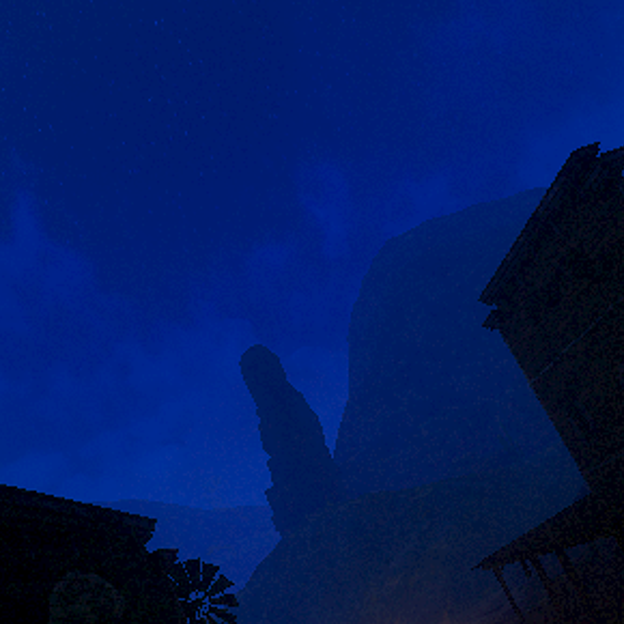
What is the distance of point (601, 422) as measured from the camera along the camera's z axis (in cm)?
2245

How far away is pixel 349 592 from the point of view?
2389 inches

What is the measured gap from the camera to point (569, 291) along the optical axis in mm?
21817

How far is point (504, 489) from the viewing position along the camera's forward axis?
61.3 meters

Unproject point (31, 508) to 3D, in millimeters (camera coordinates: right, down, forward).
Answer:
(-4417, 3198, 11242)

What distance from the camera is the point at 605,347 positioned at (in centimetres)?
2092

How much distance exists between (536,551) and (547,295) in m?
8.59

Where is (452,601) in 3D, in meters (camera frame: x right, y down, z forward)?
(11.29, 23.18, 51.79)

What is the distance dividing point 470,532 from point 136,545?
152ft

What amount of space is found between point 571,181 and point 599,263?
2.54m

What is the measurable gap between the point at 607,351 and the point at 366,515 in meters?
51.6

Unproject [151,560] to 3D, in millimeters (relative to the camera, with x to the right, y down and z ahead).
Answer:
(-3736, 5946, 16241)

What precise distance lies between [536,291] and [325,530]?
2289 inches

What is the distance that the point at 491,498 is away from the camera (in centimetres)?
6010

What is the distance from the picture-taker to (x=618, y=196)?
1830 centimetres

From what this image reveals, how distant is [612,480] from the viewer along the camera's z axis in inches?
906

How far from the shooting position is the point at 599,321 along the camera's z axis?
68.3 ft
